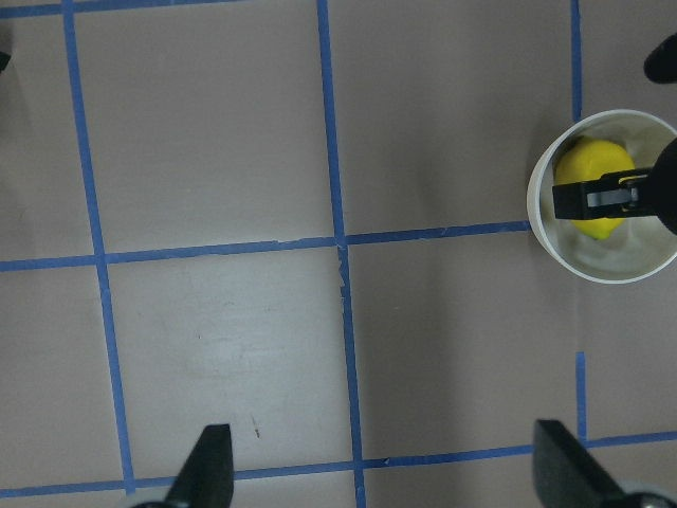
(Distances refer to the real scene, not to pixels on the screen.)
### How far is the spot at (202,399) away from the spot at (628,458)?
approx 46.0 cm

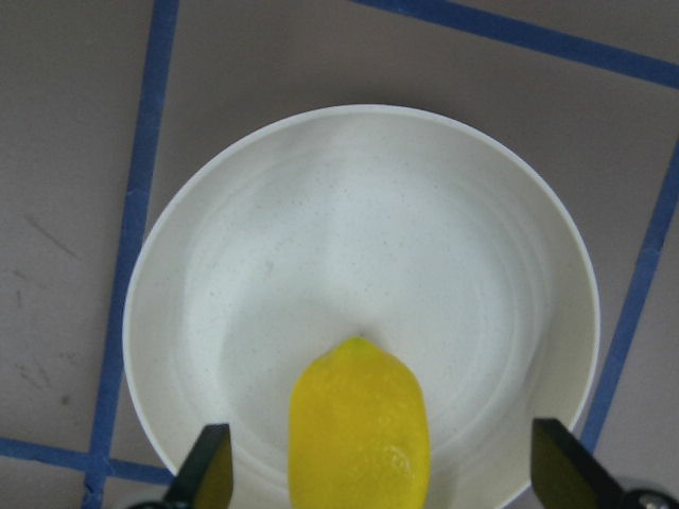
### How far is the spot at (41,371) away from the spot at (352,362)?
approx 14.8 cm

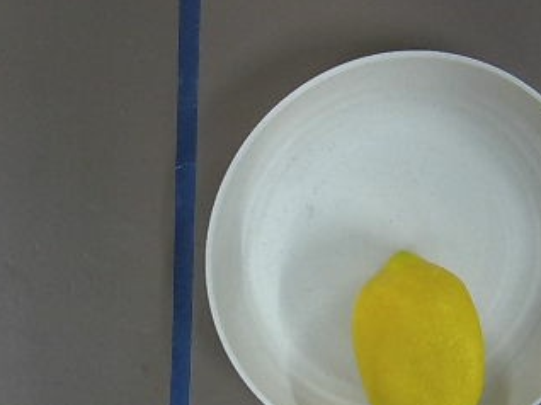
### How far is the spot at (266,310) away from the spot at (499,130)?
approx 14.6 cm

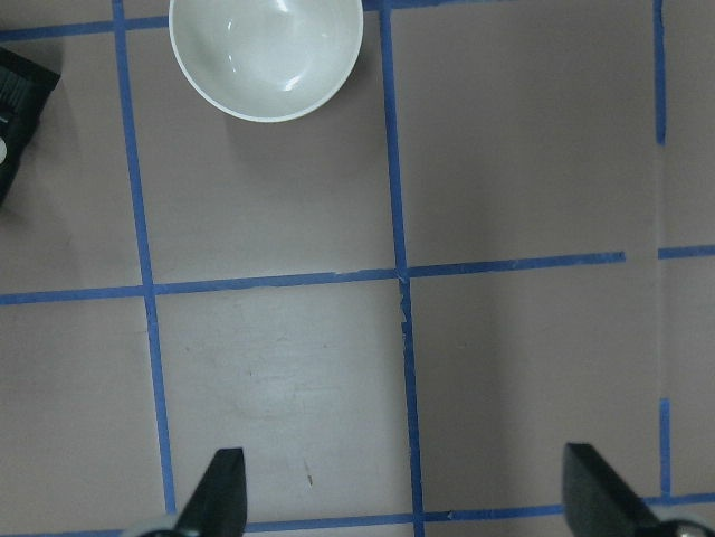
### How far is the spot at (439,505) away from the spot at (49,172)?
approx 48.4 cm

